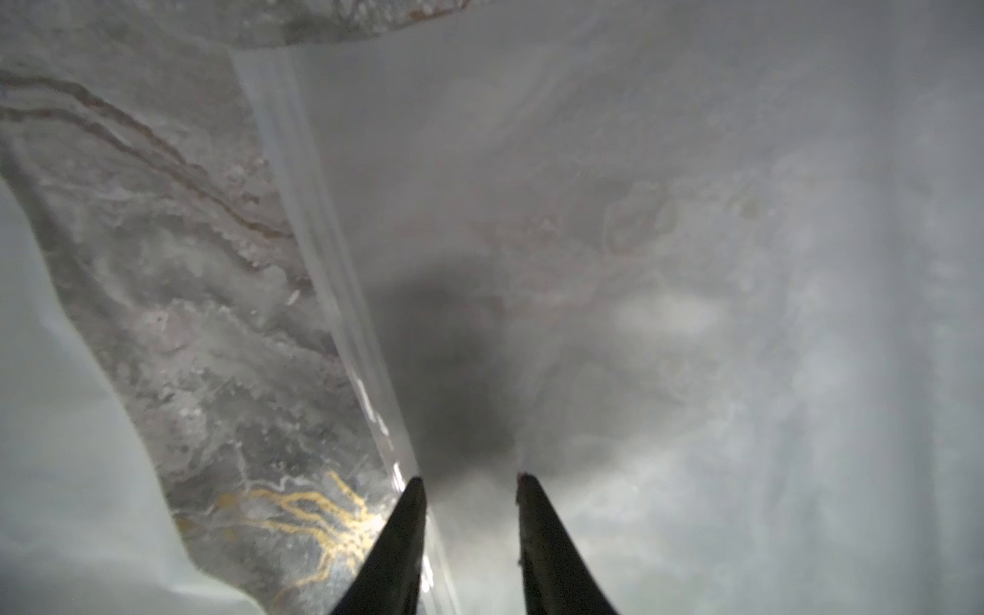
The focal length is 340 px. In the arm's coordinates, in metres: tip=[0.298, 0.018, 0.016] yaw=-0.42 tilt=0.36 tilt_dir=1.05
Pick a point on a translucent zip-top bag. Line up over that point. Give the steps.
Translucent zip-top bag: at (637, 216)
Going straight down, the gripper lands at: (478, 474)
Offset right in the image ≈ 0.043 m
Offset up in the image ≈ 0.073 m
Image right, in the arm's axes = (cos(yaw), sin(yaw)) = (cos(-0.42), sin(-0.42)) = (0.913, -0.408)
Image up, in the arm's axes = (-sin(yaw), cos(yaw)) = (0.408, 0.913)
Move = offset right × image right + offset up × image up = 0.043 × (0.913, -0.408) + 0.073 × (0.408, 0.913) = (0.069, 0.049) m
Target = tip + move = (0.298, 0.018) + (0.069, 0.049) = (0.367, 0.067) m
Distance to move = √(0.069² + 0.049²) = 0.085 m
Lined up before the move (within 0.02 m)? 0.085 ≥ 0.02, so no
